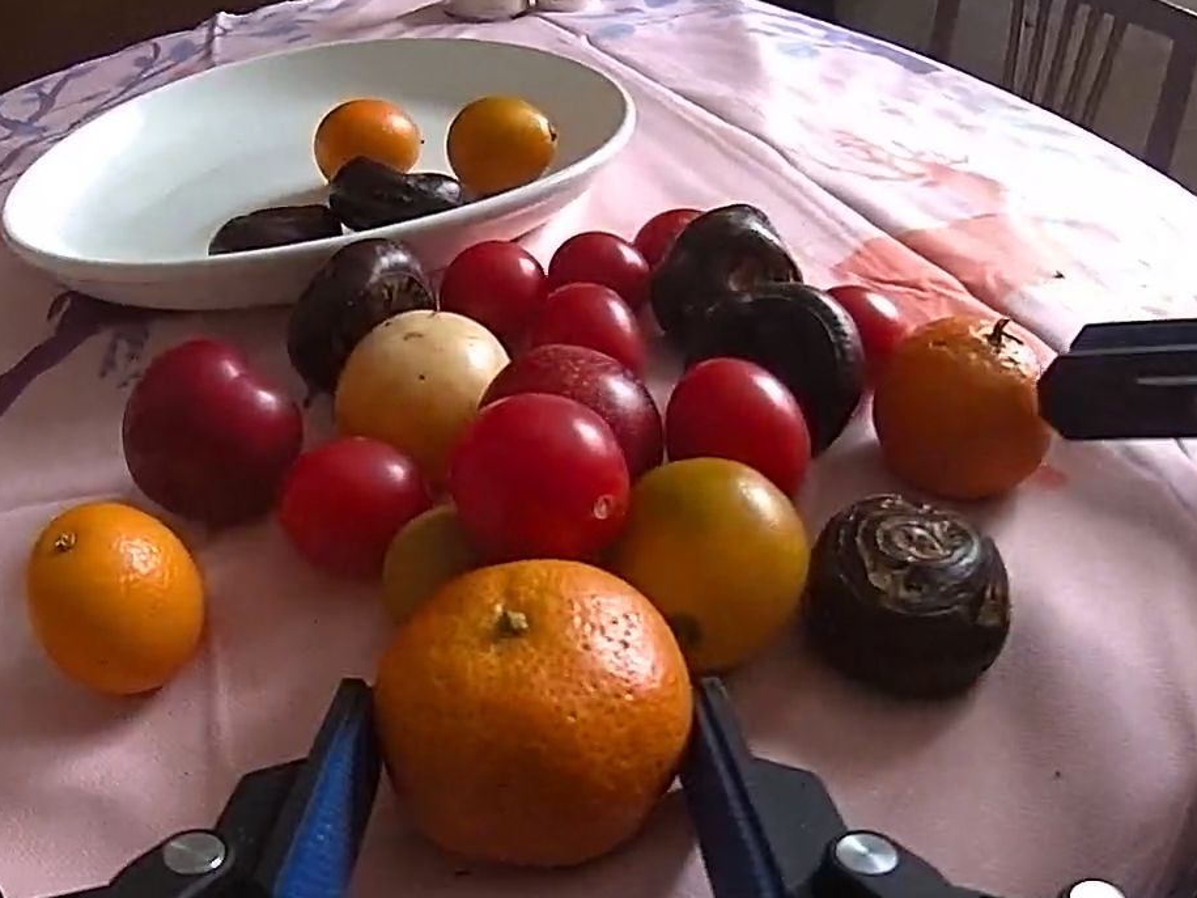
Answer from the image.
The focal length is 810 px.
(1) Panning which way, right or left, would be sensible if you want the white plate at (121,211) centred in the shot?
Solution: left
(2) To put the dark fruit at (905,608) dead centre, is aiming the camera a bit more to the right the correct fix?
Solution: yes
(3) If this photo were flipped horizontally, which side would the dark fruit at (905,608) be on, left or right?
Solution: left
